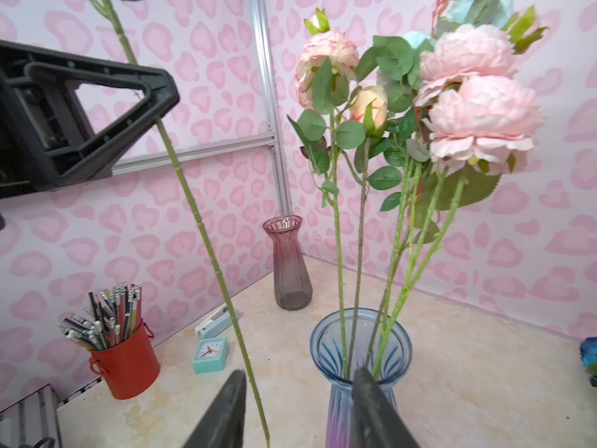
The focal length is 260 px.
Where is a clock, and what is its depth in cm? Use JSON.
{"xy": [212, 349], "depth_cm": 55.6}
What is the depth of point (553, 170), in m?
0.461
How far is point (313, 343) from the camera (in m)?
0.274
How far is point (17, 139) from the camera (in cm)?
13.3
